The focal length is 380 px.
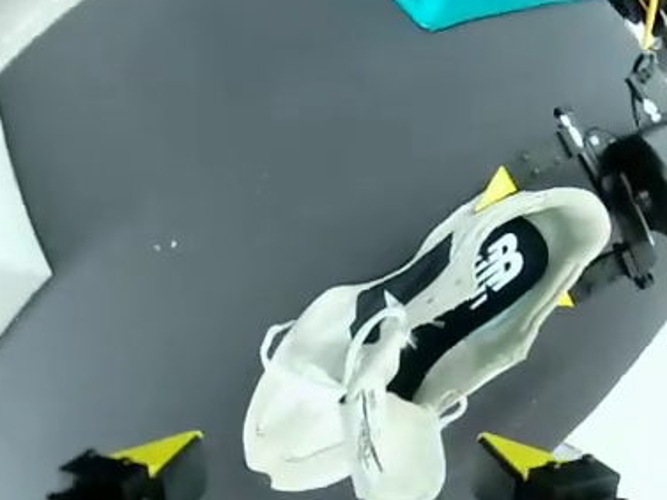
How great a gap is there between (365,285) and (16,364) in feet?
1.11

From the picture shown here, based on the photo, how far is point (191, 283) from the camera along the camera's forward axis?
273 millimetres

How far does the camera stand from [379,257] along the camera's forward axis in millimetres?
285

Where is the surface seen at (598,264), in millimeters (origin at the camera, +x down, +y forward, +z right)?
(2, 223, 193)

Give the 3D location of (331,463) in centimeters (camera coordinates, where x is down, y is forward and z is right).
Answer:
(13.3, 20.5, -0.1)

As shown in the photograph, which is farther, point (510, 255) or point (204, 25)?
point (204, 25)

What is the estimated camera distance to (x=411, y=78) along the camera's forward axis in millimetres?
306

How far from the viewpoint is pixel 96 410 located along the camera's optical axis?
9.97 inches

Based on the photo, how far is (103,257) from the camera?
0.27 m

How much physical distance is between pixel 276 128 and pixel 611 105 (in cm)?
38.4

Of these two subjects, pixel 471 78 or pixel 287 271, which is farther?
pixel 471 78

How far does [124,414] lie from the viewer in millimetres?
255

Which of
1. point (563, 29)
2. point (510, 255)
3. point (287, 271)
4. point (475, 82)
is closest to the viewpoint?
point (510, 255)

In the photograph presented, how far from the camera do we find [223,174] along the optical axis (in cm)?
28.4

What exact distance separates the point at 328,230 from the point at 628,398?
5.113 feet

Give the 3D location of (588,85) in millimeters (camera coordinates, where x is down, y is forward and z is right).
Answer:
(-206, 329, 290)

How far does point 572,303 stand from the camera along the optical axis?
23.3 centimetres

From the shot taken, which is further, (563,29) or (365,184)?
(563,29)

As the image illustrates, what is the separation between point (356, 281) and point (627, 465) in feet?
5.67

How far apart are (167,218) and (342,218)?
0.14 meters

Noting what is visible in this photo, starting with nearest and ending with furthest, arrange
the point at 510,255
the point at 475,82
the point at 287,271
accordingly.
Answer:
the point at 510,255 → the point at 287,271 → the point at 475,82

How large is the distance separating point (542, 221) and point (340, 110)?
18.0 cm

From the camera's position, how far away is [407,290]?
220mm
